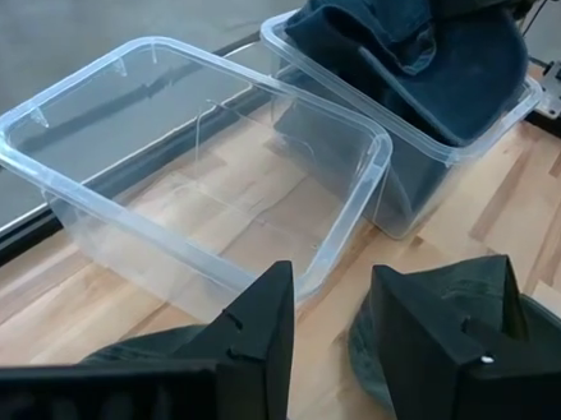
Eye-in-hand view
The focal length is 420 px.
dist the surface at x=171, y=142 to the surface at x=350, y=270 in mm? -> 255 mm
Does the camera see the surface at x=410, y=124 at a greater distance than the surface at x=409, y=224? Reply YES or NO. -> NO
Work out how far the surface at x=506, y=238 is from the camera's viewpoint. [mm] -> 506 mm
